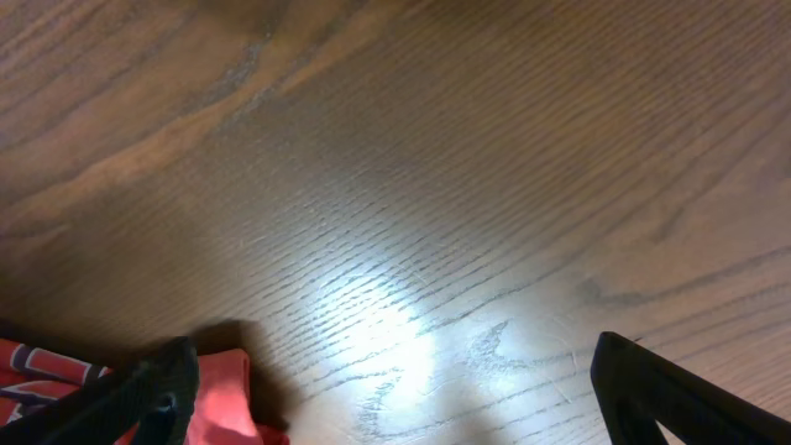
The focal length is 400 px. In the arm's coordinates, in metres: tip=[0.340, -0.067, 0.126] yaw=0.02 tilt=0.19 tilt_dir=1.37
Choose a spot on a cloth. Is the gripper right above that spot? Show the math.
Cloth: at (42, 375)
Where the gripper would land: (382, 223)
Error right in the image ≈ -0.213 m
Error up in the image ≈ -0.098 m
Image right, in the arm's axes = (cos(yaw), sin(yaw)) = (cos(0.02), sin(0.02)) = (1.000, 0.020)
Image up, in the arm's axes = (-sin(yaw), cos(yaw)) = (-0.020, 1.000)
Move = error right × image right + error up × image up = -0.213 × (1.000, 0.020) + (-0.098) × (-0.020, 1.000) = (-0.211, -0.102) m
Target = tip + move = (0.340, -0.067) + (-0.211, -0.102) = (0.129, -0.169) m
Distance to move = √((-0.211)² + (-0.102)²) = 0.234 m
Lined up (within 0.02 m)? 0.234 ≥ 0.02, so no
